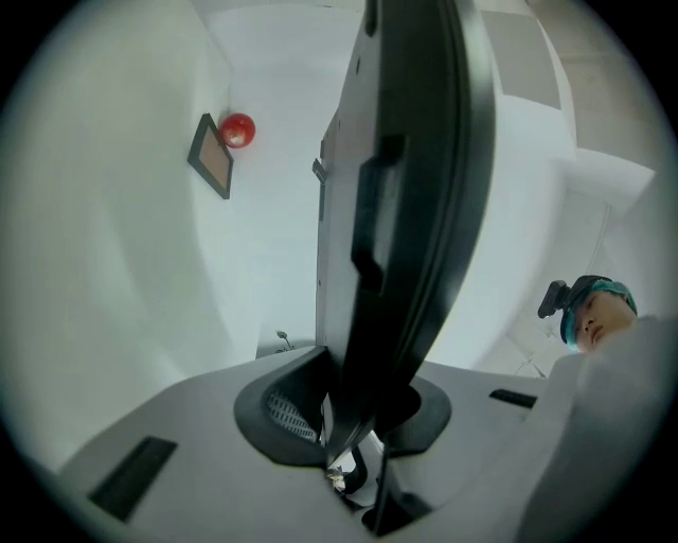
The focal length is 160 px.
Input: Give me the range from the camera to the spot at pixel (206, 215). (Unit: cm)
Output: 25.2 cm
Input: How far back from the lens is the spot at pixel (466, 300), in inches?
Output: 22.2 in
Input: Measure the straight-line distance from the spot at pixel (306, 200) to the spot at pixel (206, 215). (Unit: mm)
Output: 260 mm
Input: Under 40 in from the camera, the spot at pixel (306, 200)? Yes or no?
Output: Yes
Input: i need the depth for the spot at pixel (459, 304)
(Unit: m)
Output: 0.559 m
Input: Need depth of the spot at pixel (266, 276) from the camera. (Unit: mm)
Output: 503 mm
